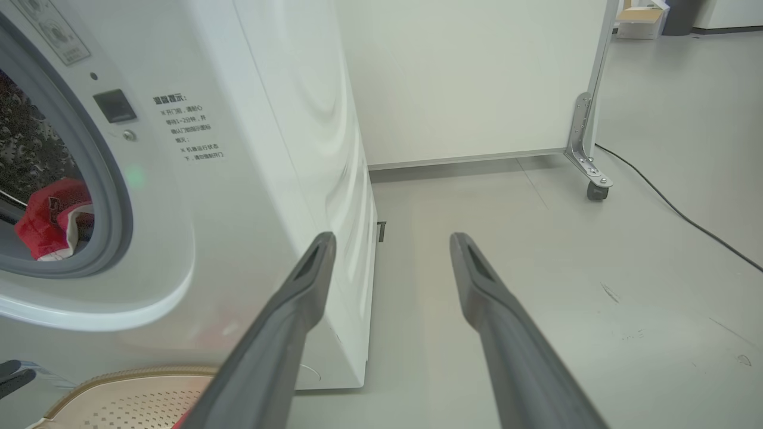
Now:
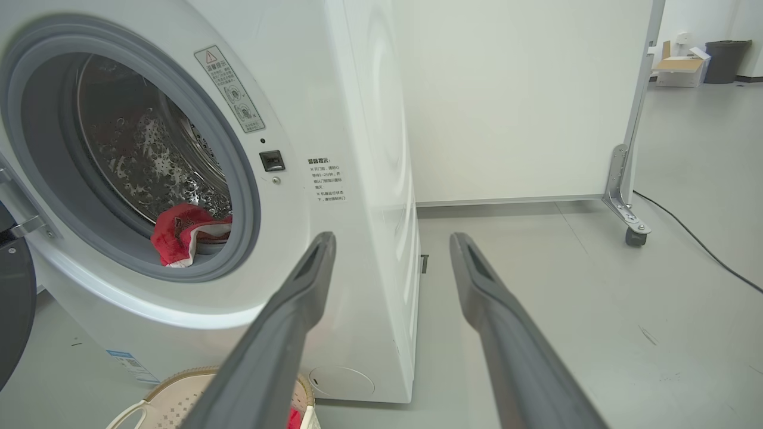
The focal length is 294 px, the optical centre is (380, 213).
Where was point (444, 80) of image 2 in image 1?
[393, 20]
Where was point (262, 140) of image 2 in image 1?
[93, 76]
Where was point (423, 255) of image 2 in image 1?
[380, 222]
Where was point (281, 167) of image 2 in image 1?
[130, 115]
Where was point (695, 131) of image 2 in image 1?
[654, 83]
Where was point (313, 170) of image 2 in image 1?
[165, 114]
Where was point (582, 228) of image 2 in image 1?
[544, 184]
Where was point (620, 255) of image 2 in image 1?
[582, 211]
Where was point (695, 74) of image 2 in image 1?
[655, 25]
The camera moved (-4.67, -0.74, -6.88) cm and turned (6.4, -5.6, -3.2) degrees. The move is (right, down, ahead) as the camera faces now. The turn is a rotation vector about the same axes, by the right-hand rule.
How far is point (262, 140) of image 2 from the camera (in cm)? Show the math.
Match in image 1: (93, 76)
Lens distortion: too large to triangulate
Estimated depth ~ 26.3 cm
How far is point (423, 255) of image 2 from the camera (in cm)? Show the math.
Match in image 1: (380, 222)
Lens distortion: small
With the camera's turn undone = (380, 222) rotated by (-6.4, 5.6, 3.2) degrees = (408, 256)
Parallax in x = 408 - 423 = -15 px
Pixels from centre = 408 - 380 = 28 px
Depth = (focal length * move right - pixels from centre * move ahead) / parallax = (294 * (-4.67) - 28 * (-6.88)) / (-15) = (-1372.98 - (-192.64)) / (-15) = -1180.34 / (-15) = 78.7 cm
